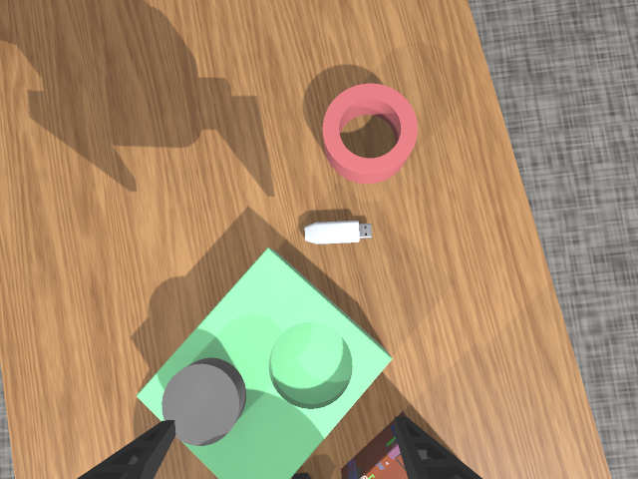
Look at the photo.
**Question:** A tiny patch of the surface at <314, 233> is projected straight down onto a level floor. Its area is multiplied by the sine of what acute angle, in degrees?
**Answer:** 81

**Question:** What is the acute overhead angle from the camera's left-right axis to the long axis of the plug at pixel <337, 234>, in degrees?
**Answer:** 2

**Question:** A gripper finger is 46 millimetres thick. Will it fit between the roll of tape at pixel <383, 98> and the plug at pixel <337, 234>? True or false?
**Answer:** False

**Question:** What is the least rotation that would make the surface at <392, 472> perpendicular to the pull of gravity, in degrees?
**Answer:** 0

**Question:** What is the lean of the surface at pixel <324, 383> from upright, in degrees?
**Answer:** 90

